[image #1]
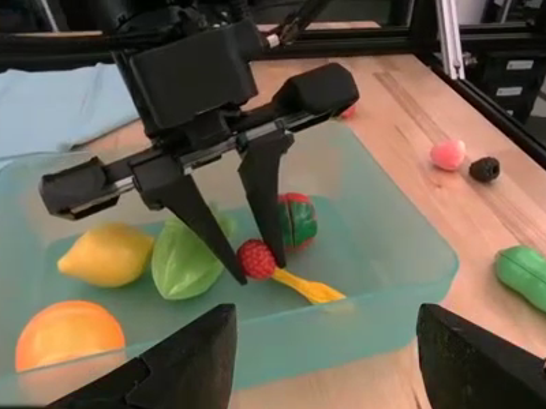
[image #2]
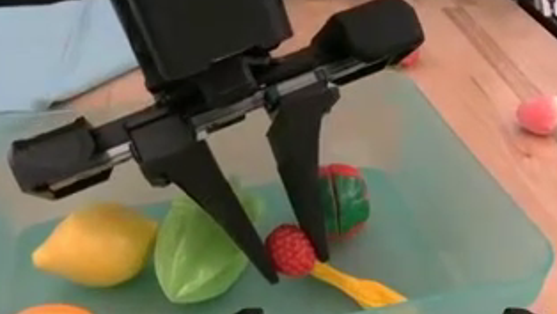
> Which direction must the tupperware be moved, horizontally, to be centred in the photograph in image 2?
left
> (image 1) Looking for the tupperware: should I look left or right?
right
